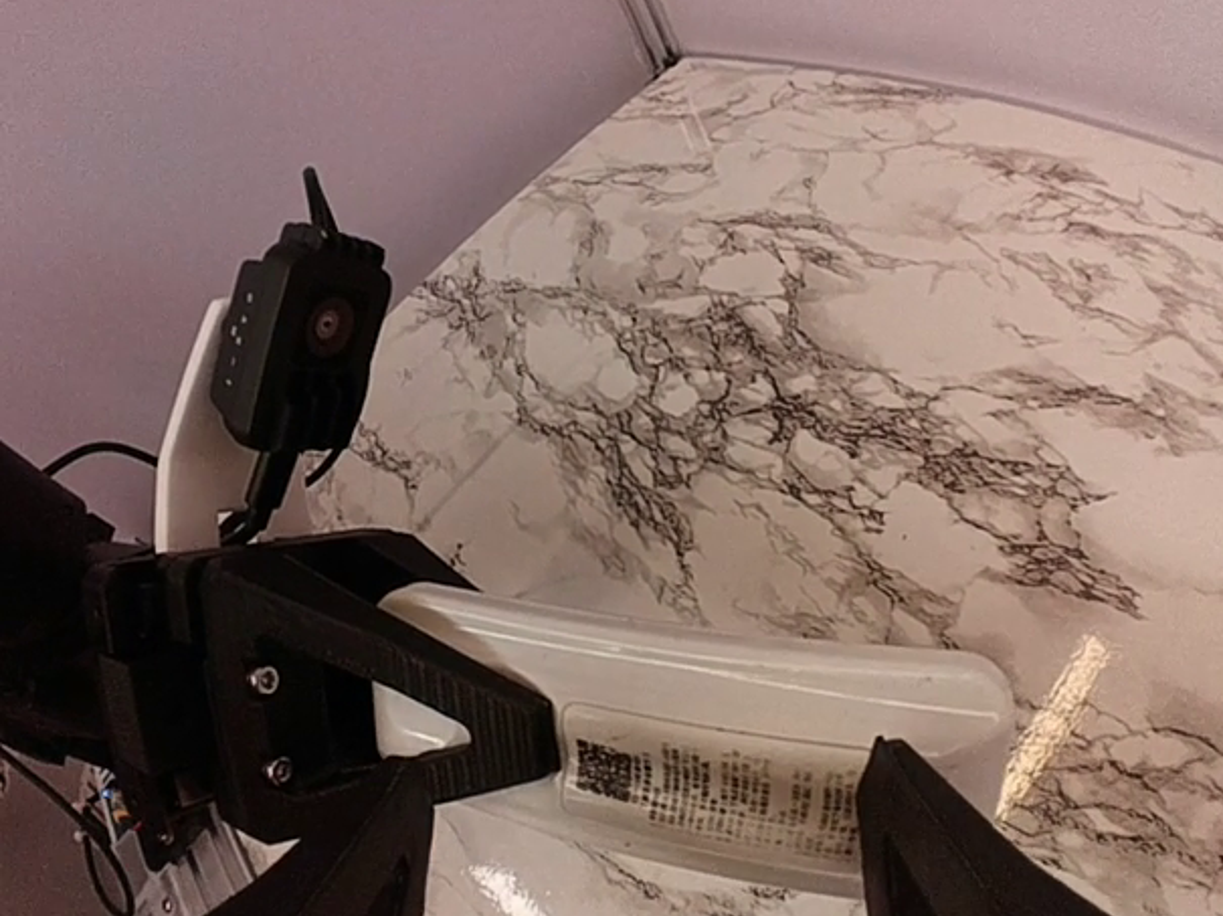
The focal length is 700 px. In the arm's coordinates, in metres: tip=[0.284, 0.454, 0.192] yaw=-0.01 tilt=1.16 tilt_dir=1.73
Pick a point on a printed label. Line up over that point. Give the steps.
Printed label: pixel (757, 795)
Where the gripper would land: (686, 802)
Offset right in the picture ≈ 0.012 m
Offset up in the picture ≈ -0.001 m
Picture right, in the arm's axes = (cos(yaw), sin(yaw)) = (cos(-0.01), sin(-0.01)) = (1.000, -0.010)
Picture up, in the arm's axes = (-sin(yaw), cos(yaw)) = (0.010, 1.000)
Move = offset right * picture right + offset up * picture up = 0.012 * (1.000, -0.010) + (-0.001) * (0.010, 1.000) = (0.012, -0.001) m
Target = tip + move = (0.284, 0.454) + (0.012, -0.001) = (0.296, 0.453) m
Length of the move = sqrt(0.012^2 + (-0.001)^2) = 0.012 m
Lined up already (within 0.02 m)? 0.012 < 0.02, so yes
